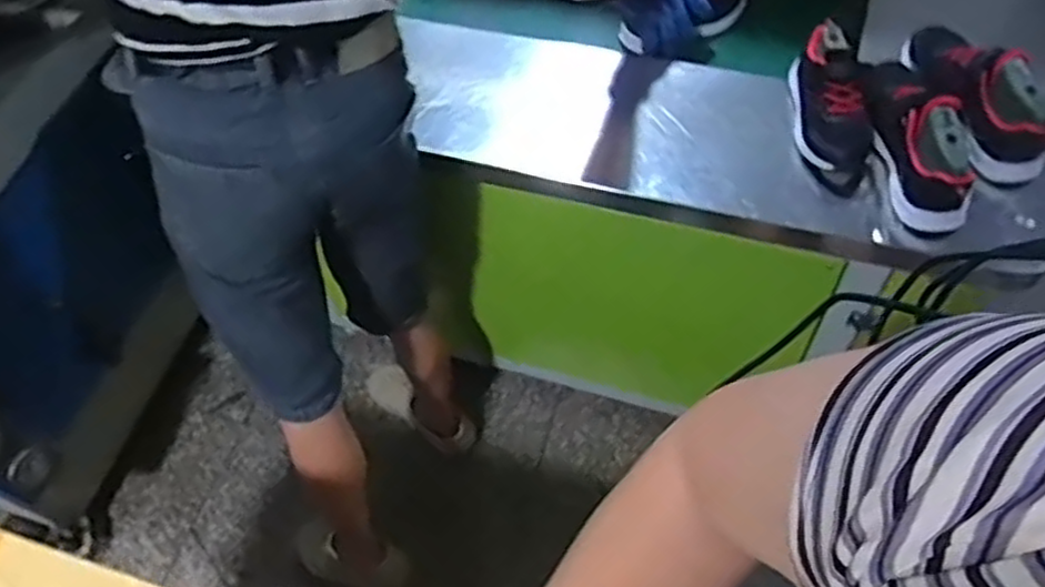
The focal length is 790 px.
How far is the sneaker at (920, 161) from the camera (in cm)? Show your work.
Edge pixels: (895, 62), (932, 238)
Actual size across the line of sight ~ 20.9 cm
Size in the image = sqrt((932 - 895)**2 + (238 - 62)**2) = 180 px
Distance = focal length * actual size / size in the image = 790 * 20.9 / 180 = 91.7 cm
